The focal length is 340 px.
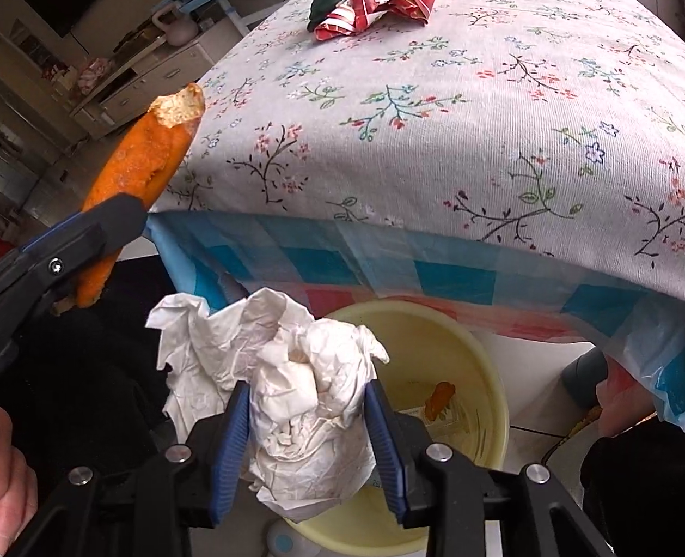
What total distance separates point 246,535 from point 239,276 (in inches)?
17.47

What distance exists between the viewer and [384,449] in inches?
3.14

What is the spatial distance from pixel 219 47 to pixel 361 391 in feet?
5.795

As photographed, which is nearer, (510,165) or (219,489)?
(219,489)

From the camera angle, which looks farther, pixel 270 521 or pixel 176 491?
pixel 270 521

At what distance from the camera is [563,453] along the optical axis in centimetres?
30.9

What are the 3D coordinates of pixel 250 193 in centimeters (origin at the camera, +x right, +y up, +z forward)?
(-5.3, 5.1, 18.9)

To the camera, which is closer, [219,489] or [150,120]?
[219,489]

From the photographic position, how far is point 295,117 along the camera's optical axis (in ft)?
0.534

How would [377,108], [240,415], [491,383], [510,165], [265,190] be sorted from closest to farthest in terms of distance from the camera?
[240,415] < [510,165] < [377,108] < [265,190] < [491,383]

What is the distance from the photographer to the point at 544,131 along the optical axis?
10.6 cm

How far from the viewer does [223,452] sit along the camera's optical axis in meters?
0.071

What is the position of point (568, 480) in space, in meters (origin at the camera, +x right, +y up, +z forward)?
(0.275, -0.224, 0.272)

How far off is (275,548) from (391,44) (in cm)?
60.5

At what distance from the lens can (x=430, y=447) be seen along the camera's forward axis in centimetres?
7.5

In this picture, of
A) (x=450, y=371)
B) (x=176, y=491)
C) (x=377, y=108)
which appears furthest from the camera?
(x=450, y=371)

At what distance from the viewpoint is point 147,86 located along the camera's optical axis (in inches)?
58.41

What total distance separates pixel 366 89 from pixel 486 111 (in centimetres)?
6.7

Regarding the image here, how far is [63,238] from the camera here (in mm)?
81

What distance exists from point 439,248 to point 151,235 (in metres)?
0.245

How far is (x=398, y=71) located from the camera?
0.531ft

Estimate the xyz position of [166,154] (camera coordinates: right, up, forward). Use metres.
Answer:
(-0.063, 0.047, 0.105)

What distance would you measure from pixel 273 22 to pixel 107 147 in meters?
2.399
